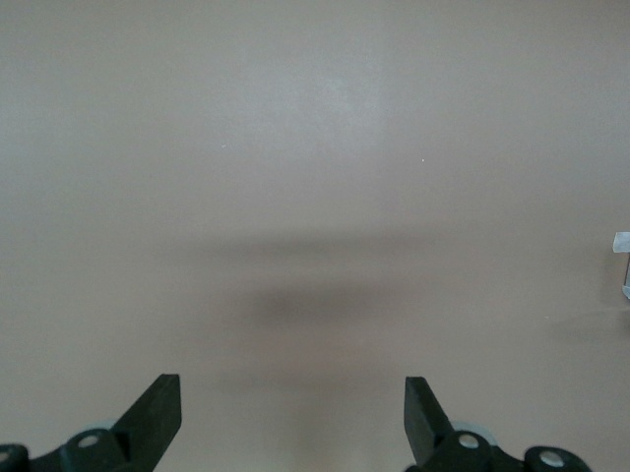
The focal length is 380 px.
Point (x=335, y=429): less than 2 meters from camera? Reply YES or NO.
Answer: YES.
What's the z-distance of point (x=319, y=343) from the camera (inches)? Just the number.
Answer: 22.9
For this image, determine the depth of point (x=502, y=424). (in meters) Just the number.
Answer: 0.613
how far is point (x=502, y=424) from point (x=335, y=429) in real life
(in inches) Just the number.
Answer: 10.7
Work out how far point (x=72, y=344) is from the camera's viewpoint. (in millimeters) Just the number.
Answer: 581
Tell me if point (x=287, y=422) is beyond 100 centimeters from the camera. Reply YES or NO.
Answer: NO.
